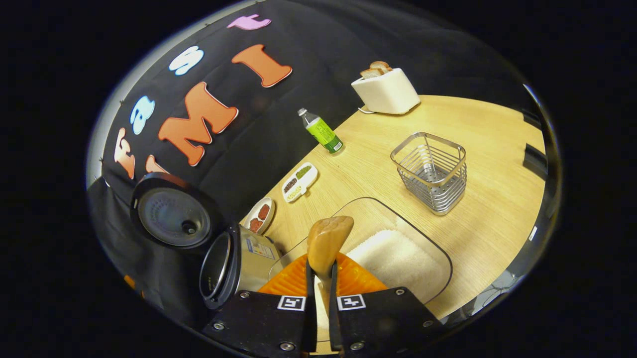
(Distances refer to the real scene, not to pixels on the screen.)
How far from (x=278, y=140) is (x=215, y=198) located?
48.6 centimetres

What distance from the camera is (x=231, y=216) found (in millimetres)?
798

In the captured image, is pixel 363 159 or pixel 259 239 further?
pixel 363 159

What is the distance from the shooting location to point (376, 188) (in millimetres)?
338

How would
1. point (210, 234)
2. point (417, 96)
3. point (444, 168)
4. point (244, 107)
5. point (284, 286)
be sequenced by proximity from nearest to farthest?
1. point (284, 286)
2. point (444, 168)
3. point (210, 234)
4. point (417, 96)
5. point (244, 107)

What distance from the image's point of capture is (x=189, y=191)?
0.24 m

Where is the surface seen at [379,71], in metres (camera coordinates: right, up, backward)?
(0.175, 0.369, -0.331)

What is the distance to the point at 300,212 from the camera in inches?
18.63

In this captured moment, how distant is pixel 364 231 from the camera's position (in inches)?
11.09

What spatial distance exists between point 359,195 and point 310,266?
276 millimetres

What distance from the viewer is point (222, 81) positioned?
0.46 m

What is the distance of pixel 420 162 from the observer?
0.27 meters

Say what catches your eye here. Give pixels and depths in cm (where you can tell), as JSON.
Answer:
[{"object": "green bottle", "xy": [322, 132], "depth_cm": 48.0}, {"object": "clear tray", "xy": [438, 253]}, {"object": "white toaster", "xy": [387, 91], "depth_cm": 36.2}, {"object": "wire chopstick holder", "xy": [432, 171]}, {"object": "wooden spoon", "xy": [326, 243], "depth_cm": 10.2}]

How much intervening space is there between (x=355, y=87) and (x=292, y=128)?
1.148 ft

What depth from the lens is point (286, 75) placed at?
55.0cm

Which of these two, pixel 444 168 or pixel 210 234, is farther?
pixel 210 234

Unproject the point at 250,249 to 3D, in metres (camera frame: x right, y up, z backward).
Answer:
(-0.135, -0.148, -0.260)

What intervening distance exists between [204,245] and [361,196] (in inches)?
16.79
